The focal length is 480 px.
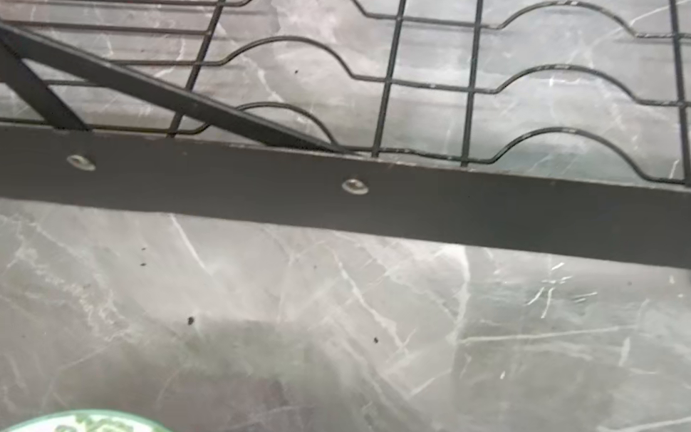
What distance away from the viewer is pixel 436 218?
0.530 ft

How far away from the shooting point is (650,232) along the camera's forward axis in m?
0.136

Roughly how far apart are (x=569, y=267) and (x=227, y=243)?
0.150 m

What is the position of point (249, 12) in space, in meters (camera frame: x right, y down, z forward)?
(-0.046, -0.099, 0.273)

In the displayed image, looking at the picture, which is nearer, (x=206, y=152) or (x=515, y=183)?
(x=515, y=183)

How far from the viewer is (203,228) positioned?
234mm

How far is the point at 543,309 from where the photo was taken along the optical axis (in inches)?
7.18

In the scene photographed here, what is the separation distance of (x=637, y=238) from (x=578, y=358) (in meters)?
0.055

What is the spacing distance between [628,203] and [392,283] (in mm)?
102

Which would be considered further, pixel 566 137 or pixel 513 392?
pixel 566 137

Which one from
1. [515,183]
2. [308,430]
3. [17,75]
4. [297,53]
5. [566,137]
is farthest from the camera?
[297,53]

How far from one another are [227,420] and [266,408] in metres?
0.015

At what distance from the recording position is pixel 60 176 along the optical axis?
0.200 m

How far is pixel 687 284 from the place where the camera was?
17.2cm

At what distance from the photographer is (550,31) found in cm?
22.4

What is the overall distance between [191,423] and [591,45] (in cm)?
23.5

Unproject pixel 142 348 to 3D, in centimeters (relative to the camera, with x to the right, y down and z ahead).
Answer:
(-8.0, 5.2, 21.6)

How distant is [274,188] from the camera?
6.70 inches

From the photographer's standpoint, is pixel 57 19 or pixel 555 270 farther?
pixel 57 19

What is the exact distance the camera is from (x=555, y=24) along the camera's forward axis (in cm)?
22.5

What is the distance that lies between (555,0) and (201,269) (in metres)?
0.204

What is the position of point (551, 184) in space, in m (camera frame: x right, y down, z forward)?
(0.058, -0.009, 0.128)

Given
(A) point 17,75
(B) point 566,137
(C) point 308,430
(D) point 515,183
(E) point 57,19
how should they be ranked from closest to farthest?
(D) point 515,183
(A) point 17,75
(C) point 308,430
(B) point 566,137
(E) point 57,19
